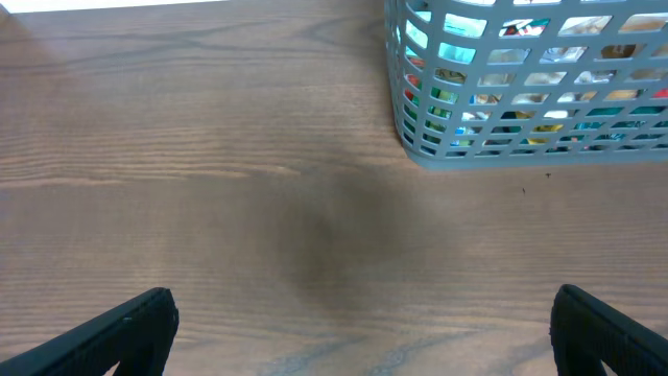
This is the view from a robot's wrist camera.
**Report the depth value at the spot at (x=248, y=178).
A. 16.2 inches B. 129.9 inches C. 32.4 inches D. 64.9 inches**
A

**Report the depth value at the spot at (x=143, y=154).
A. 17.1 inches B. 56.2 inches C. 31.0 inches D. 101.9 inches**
A

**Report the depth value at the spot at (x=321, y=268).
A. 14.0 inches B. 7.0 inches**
A

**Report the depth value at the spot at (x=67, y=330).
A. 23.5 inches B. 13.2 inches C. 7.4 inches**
B

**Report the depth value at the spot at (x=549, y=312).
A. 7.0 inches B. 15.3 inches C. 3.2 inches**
C

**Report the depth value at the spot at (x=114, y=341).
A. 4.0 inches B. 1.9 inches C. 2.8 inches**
C

